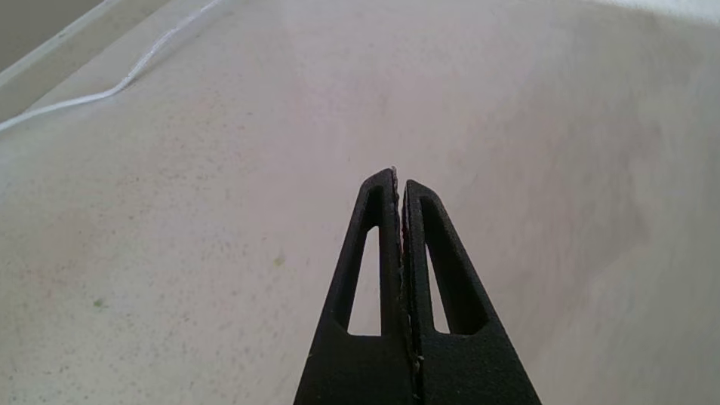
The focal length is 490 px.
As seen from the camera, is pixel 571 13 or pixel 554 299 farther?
pixel 571 13

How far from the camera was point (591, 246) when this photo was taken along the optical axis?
1.225ft

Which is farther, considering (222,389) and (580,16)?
(580,16)

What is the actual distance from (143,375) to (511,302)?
0.884 ft

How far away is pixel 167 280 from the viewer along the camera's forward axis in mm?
393

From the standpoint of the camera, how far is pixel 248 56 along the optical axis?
550 mm

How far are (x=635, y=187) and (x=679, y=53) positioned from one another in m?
0.188

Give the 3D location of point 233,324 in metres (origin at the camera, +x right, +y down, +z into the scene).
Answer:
(-0.095, 0.091, 0.363)

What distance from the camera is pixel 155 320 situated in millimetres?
373

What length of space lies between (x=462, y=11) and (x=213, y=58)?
0.287m

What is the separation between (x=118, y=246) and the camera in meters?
0.419

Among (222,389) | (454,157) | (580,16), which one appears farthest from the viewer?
(580,16)

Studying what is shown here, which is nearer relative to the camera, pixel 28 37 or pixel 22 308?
pixel 22 308

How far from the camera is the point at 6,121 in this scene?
549 millimetres

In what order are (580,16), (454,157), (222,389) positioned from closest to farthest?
(222,389)
(454,157)
(580,16)

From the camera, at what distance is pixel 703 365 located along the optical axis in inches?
12.50

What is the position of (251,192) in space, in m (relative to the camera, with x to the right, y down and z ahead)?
(-0.096, -0.009, 0.434)

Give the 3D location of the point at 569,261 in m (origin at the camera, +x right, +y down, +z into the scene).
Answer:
(0.155, 0.044, 0.368)

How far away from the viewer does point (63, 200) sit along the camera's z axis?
462mm

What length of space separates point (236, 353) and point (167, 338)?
2.26 inches

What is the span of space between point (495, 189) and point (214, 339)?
0.827 ft

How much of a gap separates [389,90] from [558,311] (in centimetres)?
26.2

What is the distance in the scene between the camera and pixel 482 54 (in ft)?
1.686
